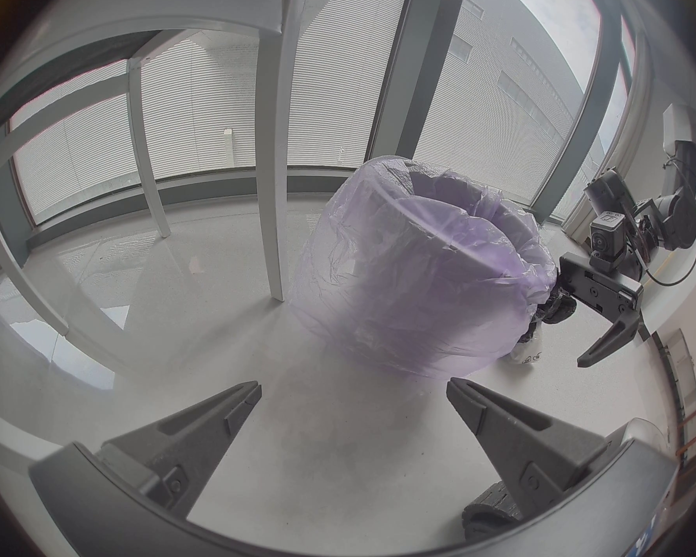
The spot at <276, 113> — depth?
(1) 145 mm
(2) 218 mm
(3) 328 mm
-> (1)
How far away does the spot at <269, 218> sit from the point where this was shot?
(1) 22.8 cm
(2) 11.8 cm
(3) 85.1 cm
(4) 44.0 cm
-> (1)
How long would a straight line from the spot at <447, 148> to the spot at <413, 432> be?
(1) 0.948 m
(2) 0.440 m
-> (1)
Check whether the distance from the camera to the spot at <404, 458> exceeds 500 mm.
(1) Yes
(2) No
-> (2)
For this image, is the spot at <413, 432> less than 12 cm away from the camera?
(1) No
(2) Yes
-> (1)
